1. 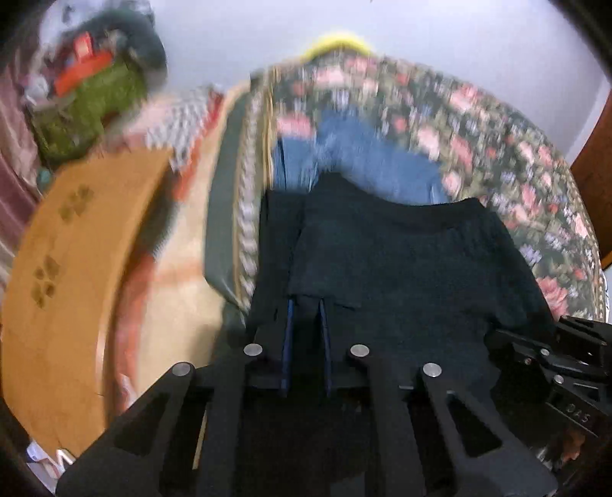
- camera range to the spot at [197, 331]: 15.1 centimetres
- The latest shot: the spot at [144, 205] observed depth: 23.4 centimetres
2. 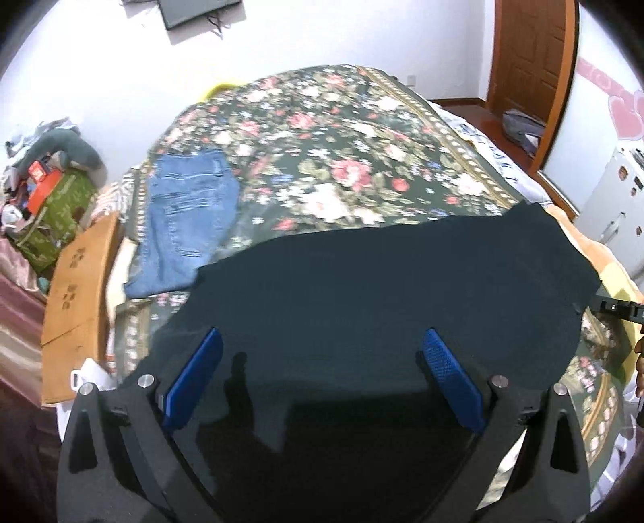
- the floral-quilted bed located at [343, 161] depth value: 32.0 centimetres
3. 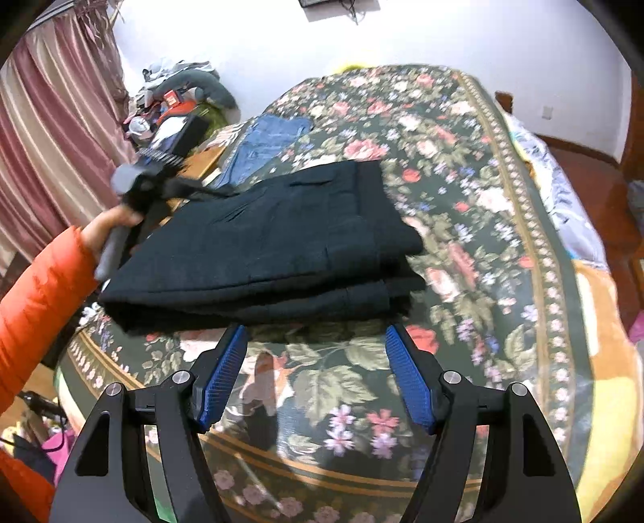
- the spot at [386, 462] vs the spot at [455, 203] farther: the spot at [455, 203]
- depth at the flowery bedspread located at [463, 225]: 27.3 centimetres
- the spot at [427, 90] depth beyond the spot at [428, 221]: 19.5 centimetres
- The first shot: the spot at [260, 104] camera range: 27.0 centimetres
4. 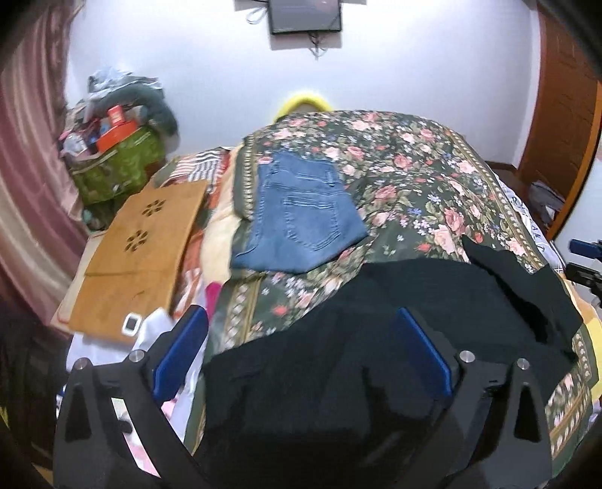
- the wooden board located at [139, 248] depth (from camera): 46.0 centimetres
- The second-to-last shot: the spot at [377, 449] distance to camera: 9.4 centimetres
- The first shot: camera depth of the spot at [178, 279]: 17.5 centimetres
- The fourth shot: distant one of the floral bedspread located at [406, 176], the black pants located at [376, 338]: the floral bedspread
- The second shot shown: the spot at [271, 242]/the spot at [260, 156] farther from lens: the spot at [260, 156]
